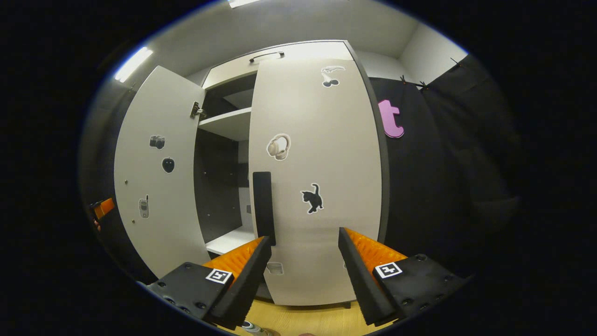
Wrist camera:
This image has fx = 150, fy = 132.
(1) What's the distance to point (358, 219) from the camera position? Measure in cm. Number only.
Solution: 25.6
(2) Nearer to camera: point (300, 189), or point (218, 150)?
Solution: point (300, 189)
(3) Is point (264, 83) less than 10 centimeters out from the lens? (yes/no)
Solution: no
